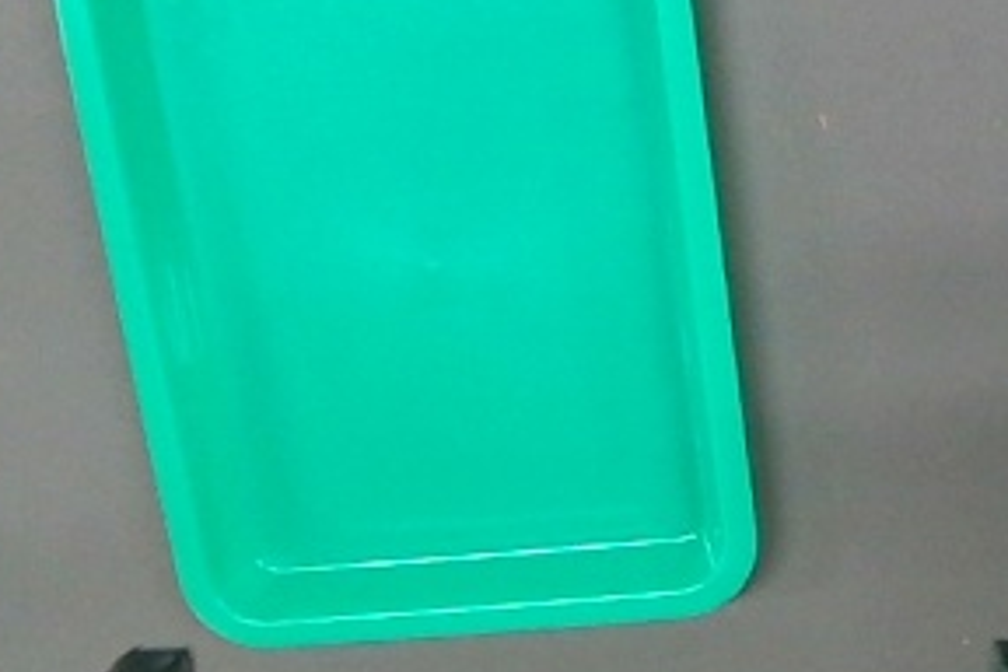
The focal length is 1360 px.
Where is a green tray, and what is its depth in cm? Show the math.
Position in the image: (390, 110)
Edge pixels: (118, 297), (715, 220)
Span in pixels = √((715 − 118)² + (297 − 220)²) = 602 px
Real span ≈ 26.3 cm
Depth = focal length × real span / span in pixels = 1360 × 26.3 / 602 = 59.4 cm
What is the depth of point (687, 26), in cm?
54.2
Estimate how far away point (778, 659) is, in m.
0.629
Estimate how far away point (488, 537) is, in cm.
62.7
